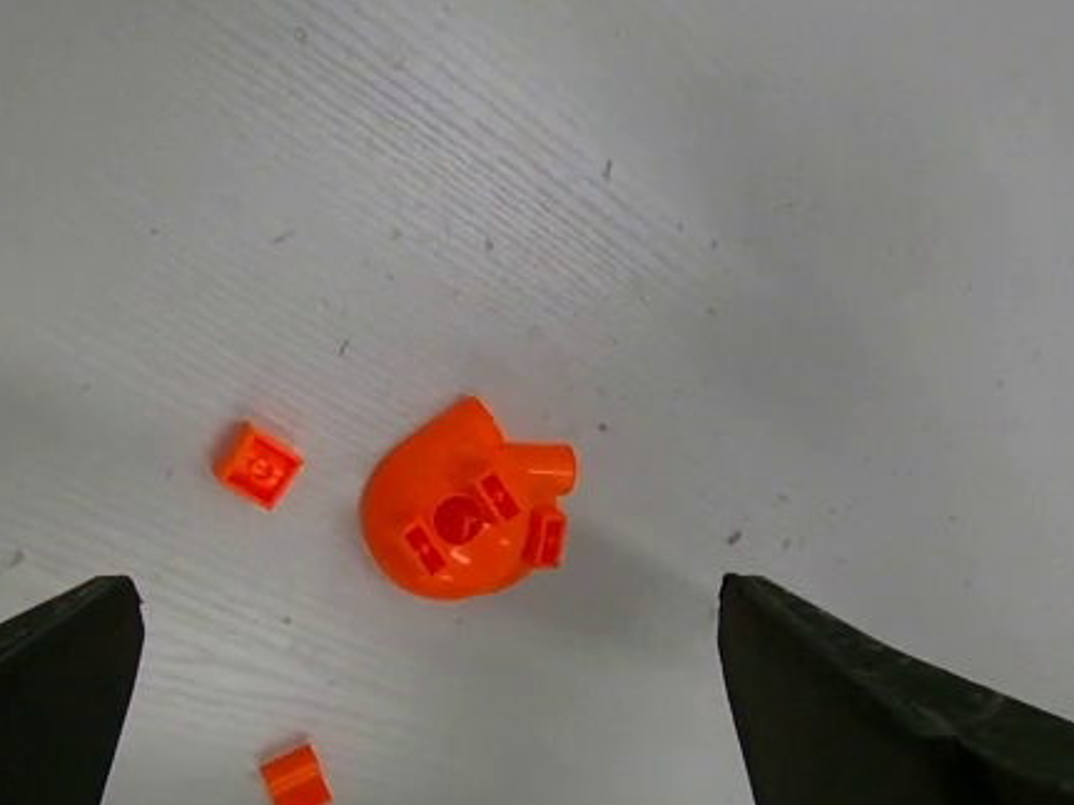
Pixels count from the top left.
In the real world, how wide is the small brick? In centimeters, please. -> 1.8 cm
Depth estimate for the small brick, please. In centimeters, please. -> 24.4 cm
